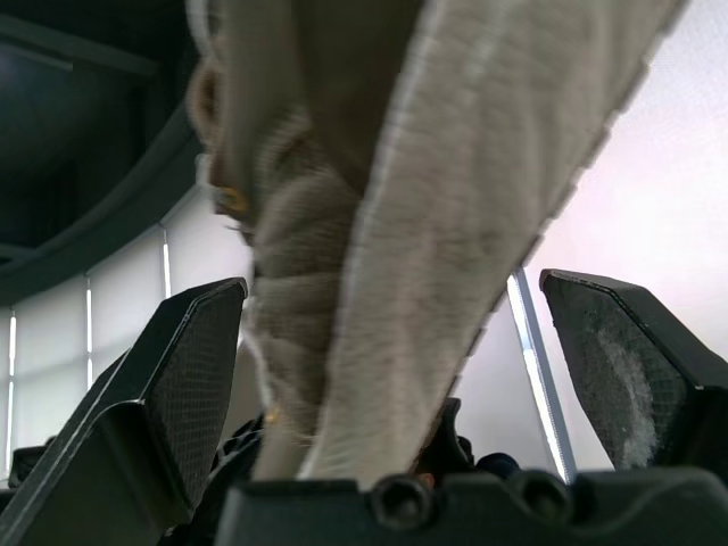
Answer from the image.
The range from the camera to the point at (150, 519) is 7.1 cm.
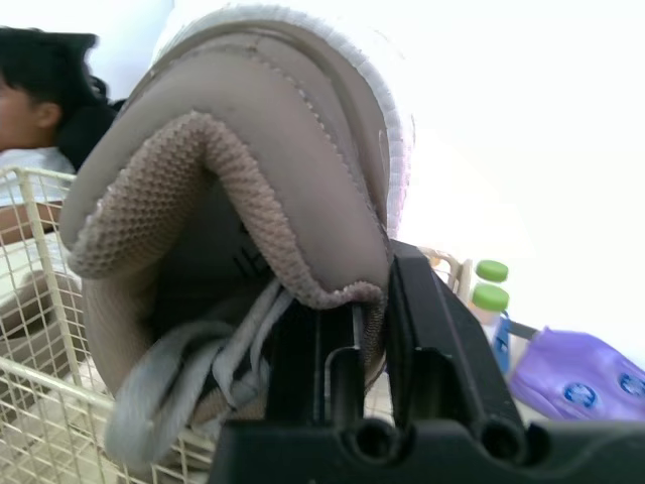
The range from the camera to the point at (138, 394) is 6.9 cm.
